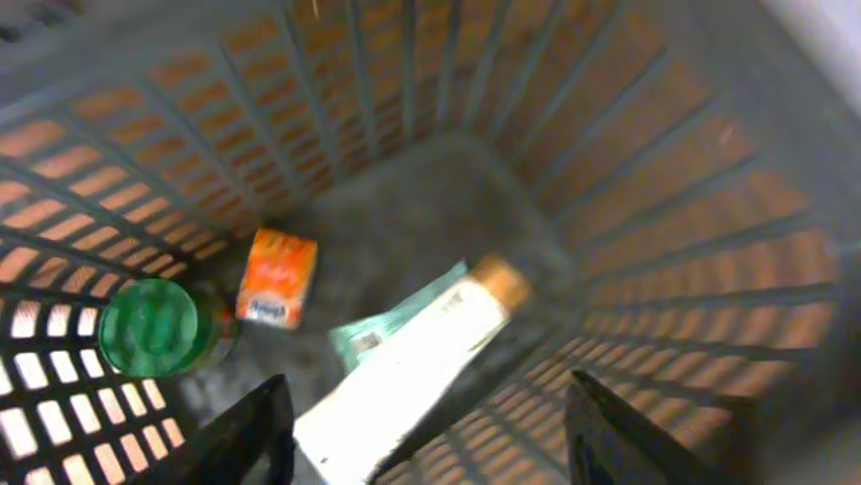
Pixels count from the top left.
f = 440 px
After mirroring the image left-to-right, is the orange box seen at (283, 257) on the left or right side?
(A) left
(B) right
B
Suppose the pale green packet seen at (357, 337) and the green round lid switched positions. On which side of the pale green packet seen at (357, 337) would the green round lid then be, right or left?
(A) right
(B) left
A
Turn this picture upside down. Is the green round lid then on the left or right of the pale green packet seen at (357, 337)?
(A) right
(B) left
A
